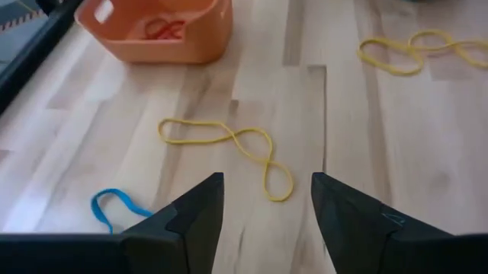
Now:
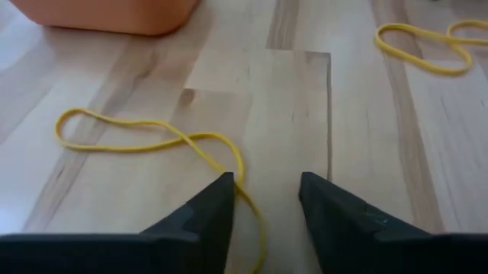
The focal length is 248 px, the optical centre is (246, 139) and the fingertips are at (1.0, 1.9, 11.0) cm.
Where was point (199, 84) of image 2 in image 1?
[240, 96]
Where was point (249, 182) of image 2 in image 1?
[276, 159]
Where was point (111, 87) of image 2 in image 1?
[184, 102]
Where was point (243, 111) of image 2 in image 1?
[270, 113]
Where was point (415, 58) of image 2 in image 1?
[384, 64]
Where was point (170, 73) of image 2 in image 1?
[220, 89]
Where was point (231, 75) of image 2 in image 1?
[261, 88]
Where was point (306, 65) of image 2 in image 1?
[309, 77]
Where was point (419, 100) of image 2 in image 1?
[384, 94]
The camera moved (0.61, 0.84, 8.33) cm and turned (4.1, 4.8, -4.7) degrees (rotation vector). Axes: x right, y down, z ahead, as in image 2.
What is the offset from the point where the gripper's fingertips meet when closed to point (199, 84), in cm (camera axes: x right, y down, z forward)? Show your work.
In image 1: (240, 96)
Lens distortion: small
Without the rotation = (240, 96) rotated by (-4.1, -4.8, 4.7) degrees = (222, 113)
Parallax in y = 113 − 84 = 29 px
Pixels from centre = 113 − 139 = -26 px
Depth = (focal length × move down − pixels from centre × move ahead) ÷ parallax = (248 × 0.84 − (-26) × 8.33) ÷ 29 = (208.32 − (-216.58)) ÷ 29 = 424.9 ÷ 29 = 14.7 cm
Right of the camera = (x − centre x) × depth ÷ focal length = (199 − 246) × 14.7 ÷ 248 = -2.8 cm
Down from the camera = (y − centre y) × depth ÷ focal length = (84 − 139) × 14.7 ÷ 248 = -3.3 cm
Offset = (right, down, depth) − fingertips = (-2.8, -3.3, 14.7) − (1.0, 1.9, 11.0) = (-3.8, -5.2, 3.7) cm
Would the fingertips close on that exact spot? no
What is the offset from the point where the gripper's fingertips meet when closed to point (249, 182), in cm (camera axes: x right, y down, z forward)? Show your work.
In image 1: (276, 159)
Lens distortion: small
Without the rotation = (276, 159) rotated by (-4.1, -4.8, 4.7) degrees = (253, 178)
Parallax in x = 253 − 249 = 4 px, too small to triangulate
Estimated depth ≈ 11.1 cm
Right of the camera = (x − centre x) × depth ÷ focal length = (249 − 246) × 11.1 ÷ 248 = 0.1 cm
Down from the camera = (y − centre y) × depth ÷ focal length = (182 − 139) × 11.1 ÷ 248 = 1.9 cm
Offset = (right, down, depth) − fingertips = (0.1, 1.9, 11.1) − (1.0, 1.9, 11.0) = (-0.9, 0.0, 0.1) cm
Would the fingertips close on that exact spot? yes
